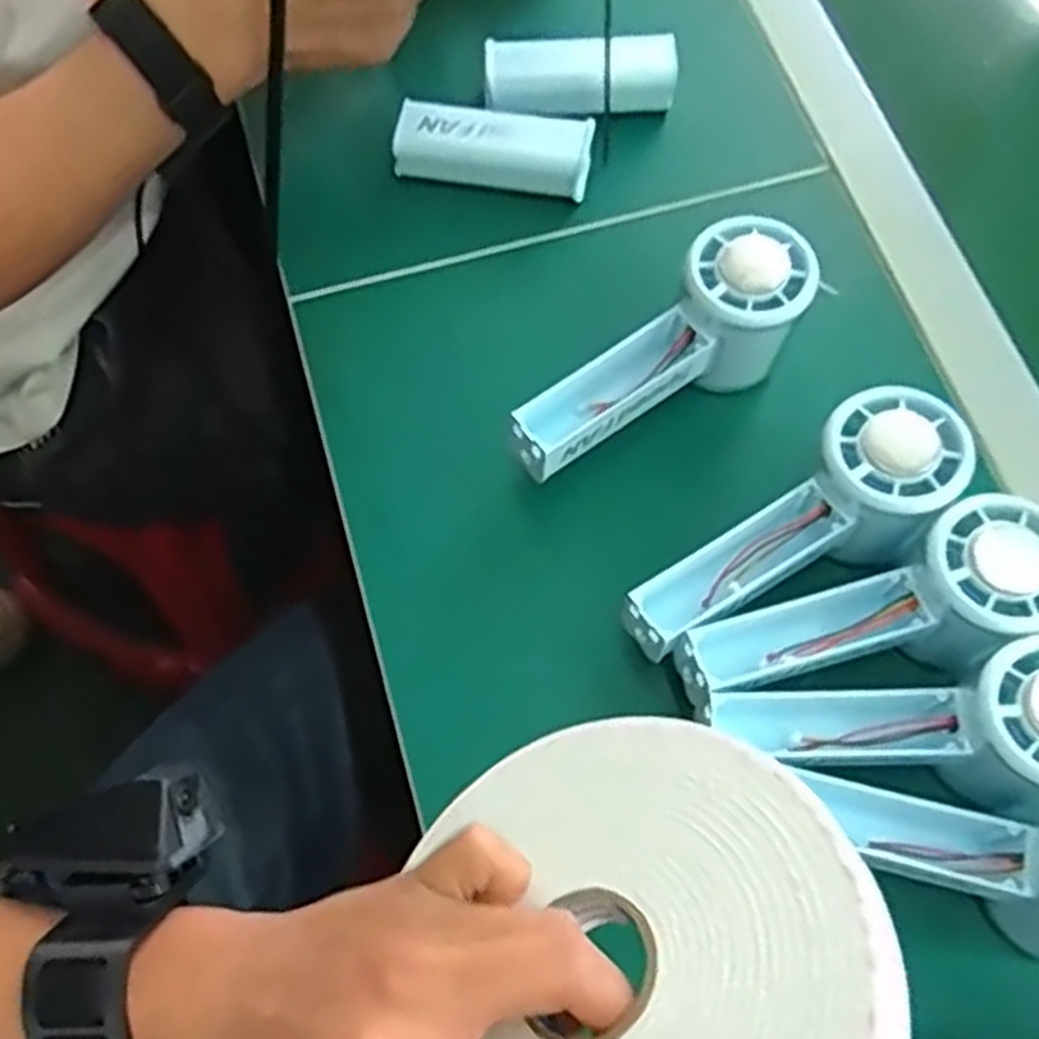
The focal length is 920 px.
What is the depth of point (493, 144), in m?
0.47
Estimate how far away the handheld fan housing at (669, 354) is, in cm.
41.4
